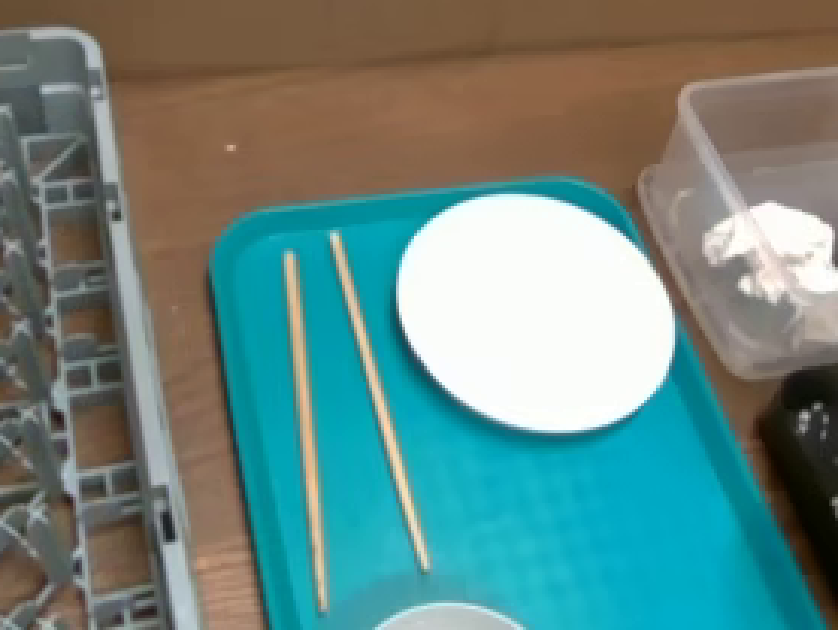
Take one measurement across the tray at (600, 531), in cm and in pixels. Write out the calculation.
Actual size ≈ 30.1 cm
Edges: (258, 550), (743, 460)
Size in pixels = √((743 − 258)² + (550 − 460)²) = 493 px
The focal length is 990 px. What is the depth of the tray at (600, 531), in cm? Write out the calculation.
Depth = focal length × actual size ÷ size in pixels = 990 × 30.1 ÷ 493 = 60.4 cm
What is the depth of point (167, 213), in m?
0.68
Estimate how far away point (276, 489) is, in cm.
57.0
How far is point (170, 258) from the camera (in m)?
0.66
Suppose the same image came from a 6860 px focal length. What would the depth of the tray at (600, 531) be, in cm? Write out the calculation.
Depth = focal length × actual size ÷ size in pixels = 6860 × 30.1 ÷ 493 = 418.8 cm
